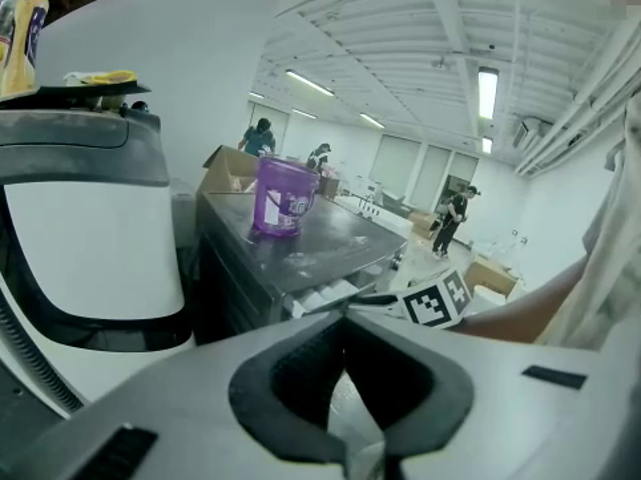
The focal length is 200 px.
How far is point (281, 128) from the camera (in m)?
5.154
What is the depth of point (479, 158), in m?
4.213
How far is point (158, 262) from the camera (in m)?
0.278
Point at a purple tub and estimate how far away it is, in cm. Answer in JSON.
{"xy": [282, 194], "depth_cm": 46.1}
